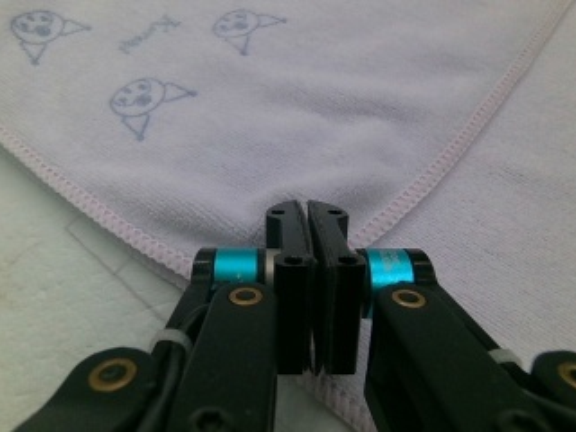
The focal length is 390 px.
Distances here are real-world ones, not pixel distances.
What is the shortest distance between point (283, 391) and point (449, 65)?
5.87 inches

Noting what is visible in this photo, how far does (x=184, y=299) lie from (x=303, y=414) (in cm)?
3.6

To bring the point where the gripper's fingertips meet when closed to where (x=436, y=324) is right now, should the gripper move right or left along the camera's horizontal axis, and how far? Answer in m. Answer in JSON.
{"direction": "right", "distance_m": 0.022}

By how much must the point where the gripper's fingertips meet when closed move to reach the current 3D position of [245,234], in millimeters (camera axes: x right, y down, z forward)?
(-14, -3, -11)

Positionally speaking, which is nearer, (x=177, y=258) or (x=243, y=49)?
(x=177, y=258)

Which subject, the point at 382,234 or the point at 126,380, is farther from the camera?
the point at 382,234

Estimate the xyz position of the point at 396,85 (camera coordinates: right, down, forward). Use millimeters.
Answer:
(43, -52, 159)

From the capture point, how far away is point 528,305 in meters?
0.117

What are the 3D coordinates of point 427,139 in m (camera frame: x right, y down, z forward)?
(0.049, -0.027, 0.140)

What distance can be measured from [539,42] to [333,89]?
3.97 inches

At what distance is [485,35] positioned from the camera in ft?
0.588

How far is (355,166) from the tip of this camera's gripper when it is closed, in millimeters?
32

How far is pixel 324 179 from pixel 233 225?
0.034m

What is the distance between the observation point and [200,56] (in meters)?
0.160

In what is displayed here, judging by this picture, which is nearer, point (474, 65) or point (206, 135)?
point (206, 135)

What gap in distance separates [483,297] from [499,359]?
5.9cm

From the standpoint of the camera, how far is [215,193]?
11.1 cm

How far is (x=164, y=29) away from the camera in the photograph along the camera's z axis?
16.6 cm

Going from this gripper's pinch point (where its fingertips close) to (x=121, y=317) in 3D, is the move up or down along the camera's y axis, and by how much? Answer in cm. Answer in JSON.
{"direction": "down", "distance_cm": 2.1}

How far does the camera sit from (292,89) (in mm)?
151

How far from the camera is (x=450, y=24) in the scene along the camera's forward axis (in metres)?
0.181

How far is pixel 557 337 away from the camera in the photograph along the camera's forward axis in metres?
0.112

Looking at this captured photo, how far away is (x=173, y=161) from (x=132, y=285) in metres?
0.040

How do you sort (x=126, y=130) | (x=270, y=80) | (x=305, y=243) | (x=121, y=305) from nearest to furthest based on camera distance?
(x=305, y=243) → (x=121, y=305) → (x=126, y=130) → (x=270, y=80)

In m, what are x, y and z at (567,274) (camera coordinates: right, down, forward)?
(0.084, 0.018, 0.122)

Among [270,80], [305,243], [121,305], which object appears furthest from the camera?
[270,80]

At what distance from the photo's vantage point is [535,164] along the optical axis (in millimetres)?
143
